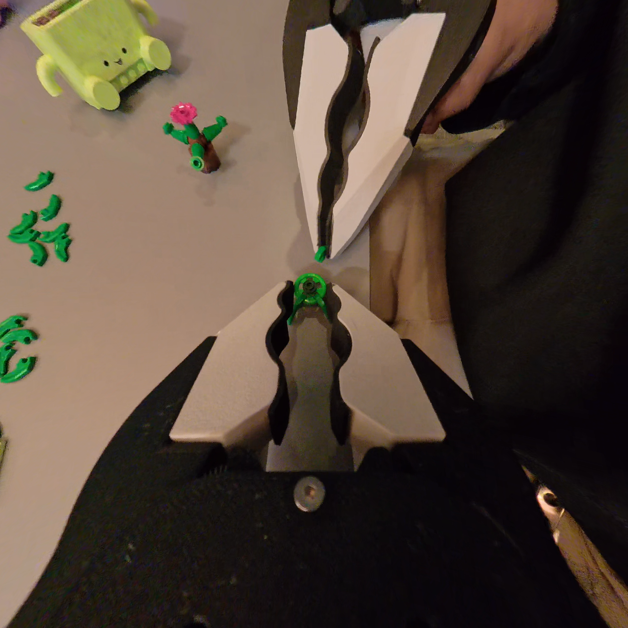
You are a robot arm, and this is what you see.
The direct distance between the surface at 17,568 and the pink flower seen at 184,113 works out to 25.0 centimeters.
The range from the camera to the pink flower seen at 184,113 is 15.1 centimeters.
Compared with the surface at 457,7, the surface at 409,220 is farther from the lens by 7.7 centimeters.
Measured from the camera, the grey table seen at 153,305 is 16.0 centimeters away.
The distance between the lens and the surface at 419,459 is 6.0 centimeters.
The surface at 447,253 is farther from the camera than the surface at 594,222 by 6.0 centimeters.
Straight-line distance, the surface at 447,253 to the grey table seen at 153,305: 18.5 centimeters.
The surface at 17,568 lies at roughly 12.8 centimeters from the camera.
